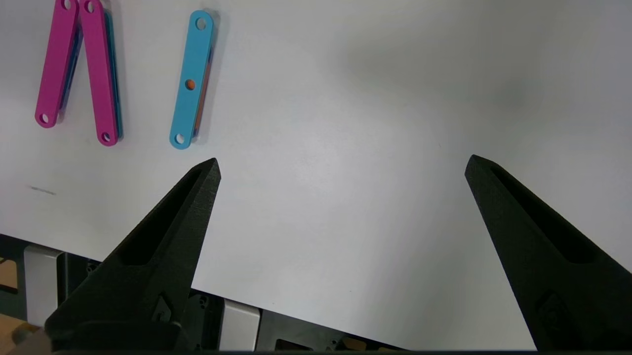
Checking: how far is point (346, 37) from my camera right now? Approximately 10 inches.
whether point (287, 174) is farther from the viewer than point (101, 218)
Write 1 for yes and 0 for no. 0
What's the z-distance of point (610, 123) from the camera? The depth is 10 inches.
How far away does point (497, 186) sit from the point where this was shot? It's roughly 4 inches from the lens.
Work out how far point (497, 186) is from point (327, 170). Roughly 8 inches.
